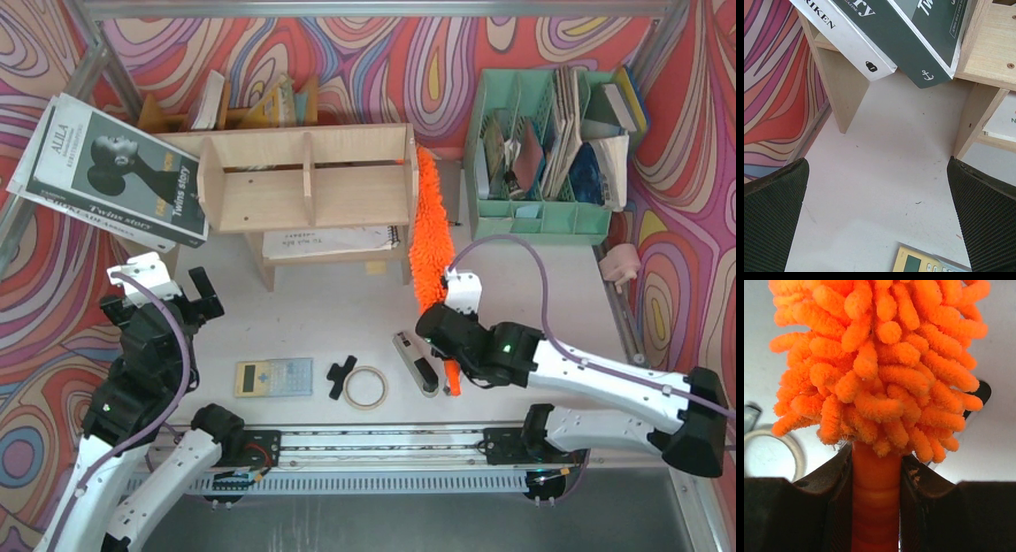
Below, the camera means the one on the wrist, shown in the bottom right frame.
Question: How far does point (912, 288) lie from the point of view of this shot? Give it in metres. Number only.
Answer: 0.089

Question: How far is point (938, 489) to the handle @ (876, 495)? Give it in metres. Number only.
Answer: 0.039

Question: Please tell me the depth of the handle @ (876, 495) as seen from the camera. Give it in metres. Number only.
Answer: 0.105

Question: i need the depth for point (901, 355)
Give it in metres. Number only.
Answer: 0.085

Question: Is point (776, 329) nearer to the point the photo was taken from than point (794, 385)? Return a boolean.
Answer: false

